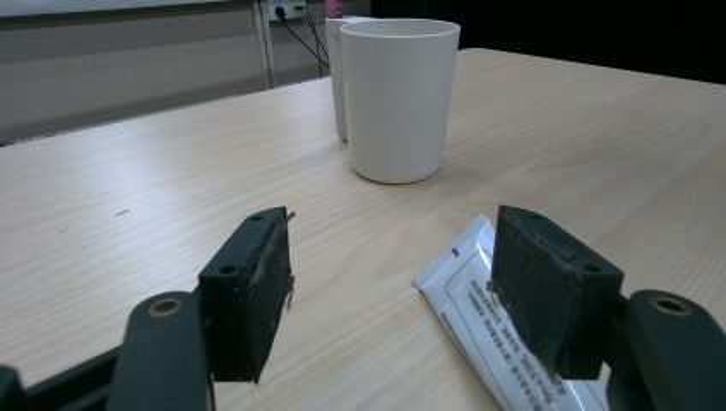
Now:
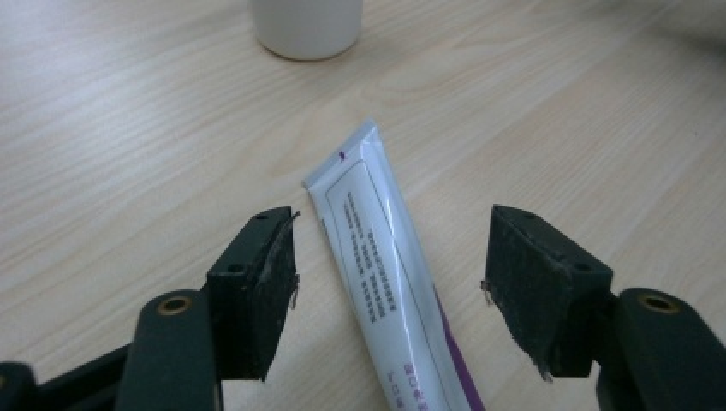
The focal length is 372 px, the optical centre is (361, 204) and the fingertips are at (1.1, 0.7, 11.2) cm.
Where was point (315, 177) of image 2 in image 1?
[427, 275]
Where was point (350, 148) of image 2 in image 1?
[463, 243]
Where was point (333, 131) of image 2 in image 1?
[432, 238]
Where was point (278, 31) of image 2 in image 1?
[371, 157]
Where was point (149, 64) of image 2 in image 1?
[255, 193]
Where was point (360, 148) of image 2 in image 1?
[476, 240]
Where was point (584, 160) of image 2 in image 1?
[708, 259]
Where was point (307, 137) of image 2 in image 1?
[408, 244]
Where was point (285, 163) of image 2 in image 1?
[391, 266]
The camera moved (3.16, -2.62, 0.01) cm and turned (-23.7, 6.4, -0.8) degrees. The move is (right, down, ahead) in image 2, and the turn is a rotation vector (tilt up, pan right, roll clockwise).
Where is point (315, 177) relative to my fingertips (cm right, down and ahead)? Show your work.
Match in image 1: (427, 275)
Lens distortion: small
Without the rotation = (427, 275) rotated by (23.7, -6.4, 0.8) degrees = (385, 119)
Parallax in x = 385 - 315 = 70 px
Pixels from centre = 385 - 361 = 24 px
Depth = (focal length * move right - pixels from centre * move ahead) / parallax = (372 * 3.16 - 24 * 0.01) / 70 = (1175.52 - 0.24) / 70 = 1175.28 / 70 = 16.8 cm
Right of the camera = (x - centre x) * depth / focal length = (315 - 361) * 16.8 / 372 = -2.1 cm
Down from the camera = (y - centre y) * depth / focal length = (177 - 204) * 16.8 / 372 = -1.2 cm
From the fingertips = (right, down, depth) - fingertips = (-2.1, -1.2, 16.8) - (1.1, 0.7, 11.2) = (-3.2, -1.9, 5.6) cm
Would the fingertips close on that exact spot? no
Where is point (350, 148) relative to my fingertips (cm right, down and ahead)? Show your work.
Match in image 1: (463, 243)
Lens distortion: small
Without the rotation = (463, 243) rotated by (23.7, -6.4, 0.8) degrees = (423, 87)
Parallax in x = 423 - 350 = 73 px
Pixels from centre = 423 - 361 = 62 px
Depth = (focal length * move right - pixels from centre * move ahead) / parallax = (372 * 3.16 - 62 * 0.01) / 73 = (1175.52 - 0.62) / 73 = 1174.9 / 73 = 16.1 cm
Right of the camera = (x - centre x) * depth / focal length = (350 - 361) * 16.1 / 372 = -0.5 cm
Down from the camera = (y - centre y) * depth / focal length = (148 - 204) * 16.1 / 372 = -2.4 cm
From the fingertips = (right, down, depth) - fingertips = (-0.5, -2.4, 16.1) - (1.1, 0.7, 11.2) = (-1.6, -3.1, 4.9) cm
Would the fingertips close on that exact spot? no
